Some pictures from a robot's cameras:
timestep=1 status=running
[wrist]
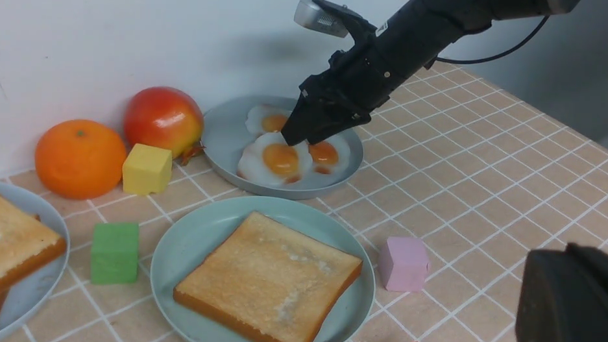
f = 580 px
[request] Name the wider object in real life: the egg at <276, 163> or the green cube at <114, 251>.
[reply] egg
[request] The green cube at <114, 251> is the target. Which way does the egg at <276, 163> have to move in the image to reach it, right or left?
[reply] left
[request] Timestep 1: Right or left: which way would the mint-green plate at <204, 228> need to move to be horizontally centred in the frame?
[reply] right
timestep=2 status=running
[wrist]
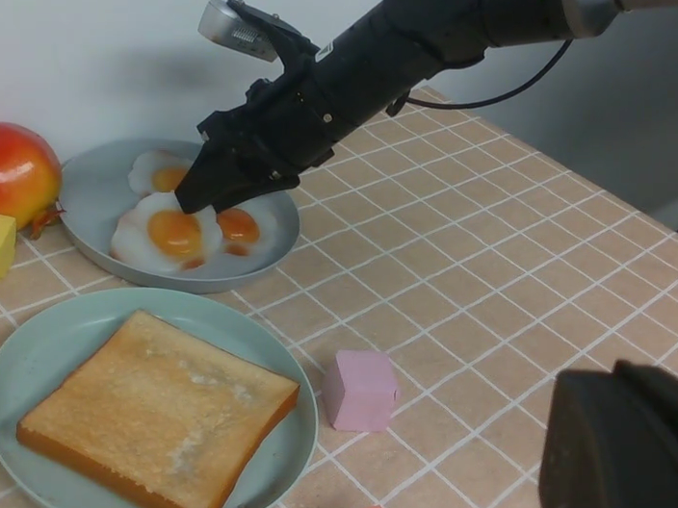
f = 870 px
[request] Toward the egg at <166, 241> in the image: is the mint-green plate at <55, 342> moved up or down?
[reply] up
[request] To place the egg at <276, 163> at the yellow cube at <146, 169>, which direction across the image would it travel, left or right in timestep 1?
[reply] left
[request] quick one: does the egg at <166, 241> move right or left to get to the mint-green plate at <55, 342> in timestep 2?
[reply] left
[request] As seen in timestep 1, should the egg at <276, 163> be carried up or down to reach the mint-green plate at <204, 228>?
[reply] down
